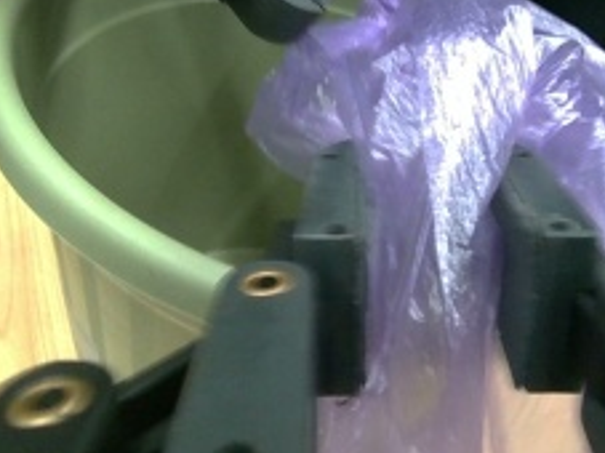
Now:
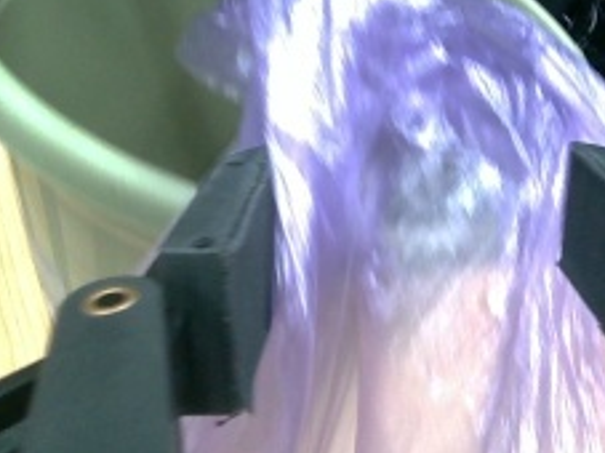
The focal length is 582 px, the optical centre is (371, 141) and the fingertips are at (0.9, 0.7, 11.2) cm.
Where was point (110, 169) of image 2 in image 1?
[146, 248]
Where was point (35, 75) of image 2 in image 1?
[79, 142]
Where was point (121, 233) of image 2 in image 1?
[158, 310]
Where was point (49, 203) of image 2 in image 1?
[86, 278]
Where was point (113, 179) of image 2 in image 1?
[148, 259]
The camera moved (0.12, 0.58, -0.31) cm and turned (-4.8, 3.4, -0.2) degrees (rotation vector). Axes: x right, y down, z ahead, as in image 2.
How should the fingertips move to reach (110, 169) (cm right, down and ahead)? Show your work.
Same point in image 1: (146, 248)
Lens distortion: small
Corrected for the turn = (146, 248) rotated by (4.8, -3.4, 0.2) degrees = (108, 199)
Shift in y = 199 - 169 = 30 px
Pixels from centre = 199 - 141 = 58 px
Depth = (focal length * move down - pixels from centre * move ahead) / shift = (582 * 0.58 - 58 * (-0.31)) / 30 = (337.56 - (-17.98)) / 30 = 355.54 / 30 = 11.9 cm
Right of the camera = (x - centre x) * depth / focal length = (110 - 371) * 11.9 / 582 = -5.3 cm
Down from the camera = (y - centre y) * depth / focal length = (169 - 141) * 11.9 / 582 = 0.6 cm
From the fingertips = (right, down, depth) - fingertips = (-5.3, 0.6, 11.9) - (0.9, 0.7, 11.2) = (-6.2, -0.1, 0.7) cm
Between the fingers? no
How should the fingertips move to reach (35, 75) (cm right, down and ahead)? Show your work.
Same point in image 1: (79, 142)
Lens distortion: small, but the point shifts too little to triangulate reliably
Estimated depth: about 21.1 cm
Right of the camera = (x - centre x) * depth / focal length = (35 - 371) * 21.1 / 582 = -12.2 cm
Down from the camera = (y - centre y) * depth / focal length = (75 - 141) * 21.1 / 582 = -2.4 cm
From the fingertips = (right, down, depth) - fingertips = (-12.2, -2.4, 21.1) - (0.9, 0.7, 11.2) = (-13.1, -3.1, 9.9) cm
Between the fingers? no
